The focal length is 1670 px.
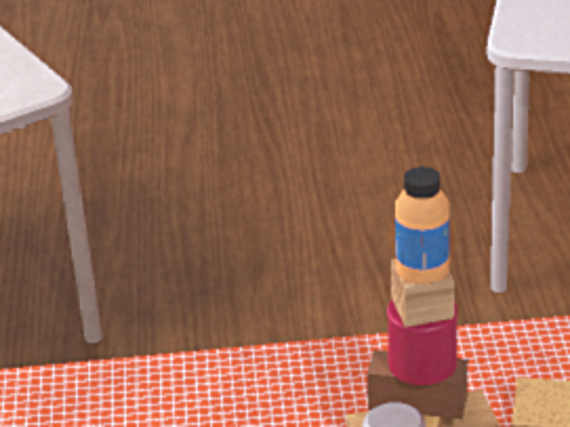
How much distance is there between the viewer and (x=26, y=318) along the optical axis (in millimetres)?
2824

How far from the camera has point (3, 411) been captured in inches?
65.24

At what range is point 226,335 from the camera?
2757 mm

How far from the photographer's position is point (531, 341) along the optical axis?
66.93 inches
